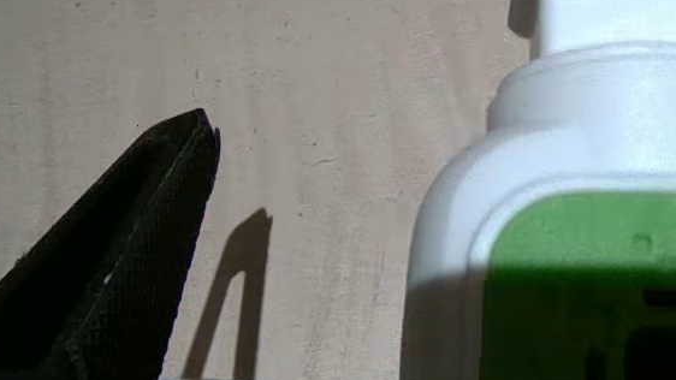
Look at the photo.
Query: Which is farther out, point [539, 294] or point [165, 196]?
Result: The farther one is point [165, 196].
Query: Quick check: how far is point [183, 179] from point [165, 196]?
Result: About 5mm, straight-line.
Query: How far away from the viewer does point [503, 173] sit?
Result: The depth is 75mm.
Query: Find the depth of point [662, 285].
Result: Close to 67mm.
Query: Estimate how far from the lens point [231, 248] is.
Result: 171mm from the camera.
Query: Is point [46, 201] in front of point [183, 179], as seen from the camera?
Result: nope
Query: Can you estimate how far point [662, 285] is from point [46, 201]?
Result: The distance is about 148mm.
